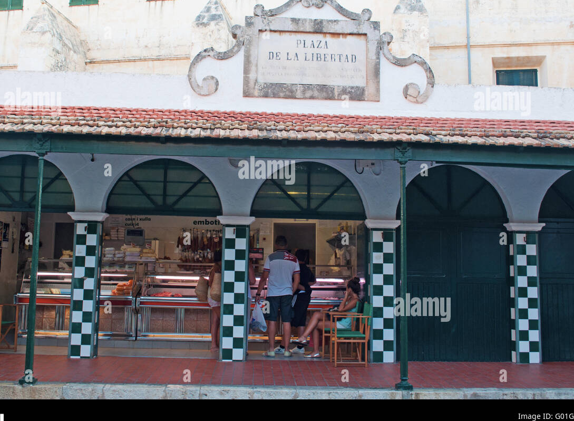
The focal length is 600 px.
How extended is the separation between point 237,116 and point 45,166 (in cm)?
383

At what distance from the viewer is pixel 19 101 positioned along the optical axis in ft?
36.1

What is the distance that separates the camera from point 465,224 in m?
11.3

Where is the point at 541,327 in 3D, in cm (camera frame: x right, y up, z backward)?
(466, -215, -1121)

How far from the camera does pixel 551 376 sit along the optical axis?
9.81m

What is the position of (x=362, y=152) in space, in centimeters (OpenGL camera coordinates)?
(112, 86, -891)

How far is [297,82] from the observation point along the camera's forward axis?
35.7 feet

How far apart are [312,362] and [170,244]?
5.51 metres

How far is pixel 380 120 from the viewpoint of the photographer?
1006 cm

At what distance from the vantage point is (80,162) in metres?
10.8

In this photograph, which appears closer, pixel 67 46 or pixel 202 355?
pixel 202 355

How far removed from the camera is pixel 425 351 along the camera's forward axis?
11.1m

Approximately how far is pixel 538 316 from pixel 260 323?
5097 mm

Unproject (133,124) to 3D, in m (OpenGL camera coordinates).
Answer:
(-2.29, 1.27, -8.80)

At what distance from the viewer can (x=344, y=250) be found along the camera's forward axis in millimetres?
13414

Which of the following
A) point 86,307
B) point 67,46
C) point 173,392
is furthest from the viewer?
point 67,46

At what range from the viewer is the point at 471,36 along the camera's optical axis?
16410 millimetres

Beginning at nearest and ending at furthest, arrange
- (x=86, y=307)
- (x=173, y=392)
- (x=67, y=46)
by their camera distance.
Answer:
(x=173, y=392) → (x=86, y=307) → (x=67, y=46)

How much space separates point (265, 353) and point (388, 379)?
2580 millimetres

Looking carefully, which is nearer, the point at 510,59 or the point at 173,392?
the point at 173,392

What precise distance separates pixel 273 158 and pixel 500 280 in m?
5.17

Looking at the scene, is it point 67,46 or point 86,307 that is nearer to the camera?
point 86,307

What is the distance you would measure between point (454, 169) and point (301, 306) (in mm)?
3835
